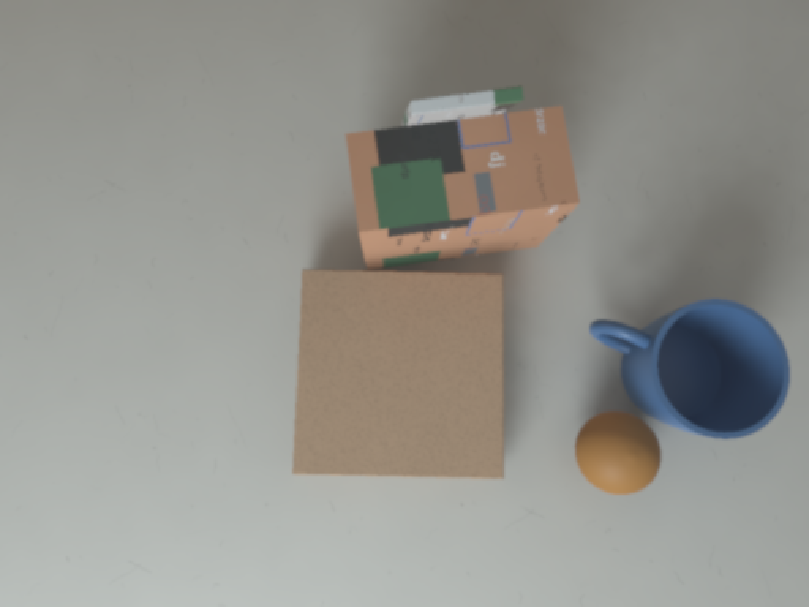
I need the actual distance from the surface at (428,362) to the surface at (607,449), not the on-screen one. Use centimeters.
13cm
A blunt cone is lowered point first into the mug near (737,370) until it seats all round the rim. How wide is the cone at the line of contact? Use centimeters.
8cm
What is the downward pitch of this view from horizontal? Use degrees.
82°
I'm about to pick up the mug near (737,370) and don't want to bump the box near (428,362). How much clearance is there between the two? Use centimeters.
6cm
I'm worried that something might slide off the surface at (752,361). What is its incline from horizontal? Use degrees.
85°
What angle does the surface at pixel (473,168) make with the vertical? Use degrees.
90°
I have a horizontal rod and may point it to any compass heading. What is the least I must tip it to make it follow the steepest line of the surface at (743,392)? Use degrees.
84°
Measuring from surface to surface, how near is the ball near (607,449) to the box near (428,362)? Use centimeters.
5cm
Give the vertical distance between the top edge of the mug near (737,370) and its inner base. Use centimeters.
6cm
